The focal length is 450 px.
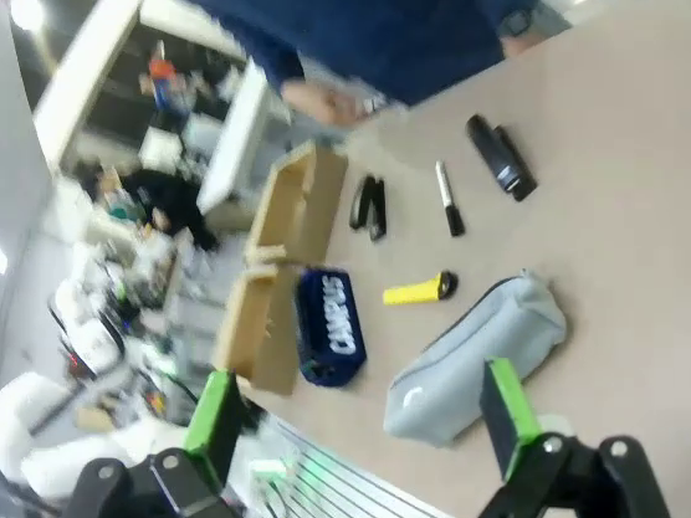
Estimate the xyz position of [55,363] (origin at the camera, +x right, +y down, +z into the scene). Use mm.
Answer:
(-3950, 1433, 5108)

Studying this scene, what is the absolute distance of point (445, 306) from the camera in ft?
1.811

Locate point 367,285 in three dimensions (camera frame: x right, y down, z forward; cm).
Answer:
(3.5, 4.2, 71.7)

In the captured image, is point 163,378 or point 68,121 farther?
point 68,121

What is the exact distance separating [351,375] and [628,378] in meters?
0.420

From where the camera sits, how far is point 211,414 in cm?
12.6

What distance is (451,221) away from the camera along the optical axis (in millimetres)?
571

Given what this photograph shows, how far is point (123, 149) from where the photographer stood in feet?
18.081

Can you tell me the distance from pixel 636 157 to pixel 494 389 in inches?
14.43

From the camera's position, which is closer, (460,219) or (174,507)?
(174,507)

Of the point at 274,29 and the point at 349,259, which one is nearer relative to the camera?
the point at 274,29

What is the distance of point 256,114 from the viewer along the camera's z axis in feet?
6.629

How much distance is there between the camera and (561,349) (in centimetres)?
39.3

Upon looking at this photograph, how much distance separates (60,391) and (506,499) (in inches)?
44.38

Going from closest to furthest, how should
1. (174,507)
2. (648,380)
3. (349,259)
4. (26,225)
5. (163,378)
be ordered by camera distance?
(174,507), (648,380), (349,259), (163,378), (26,225)

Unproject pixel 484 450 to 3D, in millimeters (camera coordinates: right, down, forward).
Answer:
(147, 202, 429)

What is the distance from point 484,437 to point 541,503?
1.277ft

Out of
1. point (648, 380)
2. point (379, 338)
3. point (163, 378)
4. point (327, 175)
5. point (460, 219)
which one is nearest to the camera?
point (648, 380)

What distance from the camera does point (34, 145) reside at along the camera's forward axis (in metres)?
4.048

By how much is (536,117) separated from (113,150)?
6147mm

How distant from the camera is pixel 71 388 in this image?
3.090 ft

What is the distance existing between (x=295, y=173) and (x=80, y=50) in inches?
220.67

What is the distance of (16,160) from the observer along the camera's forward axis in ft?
11.848
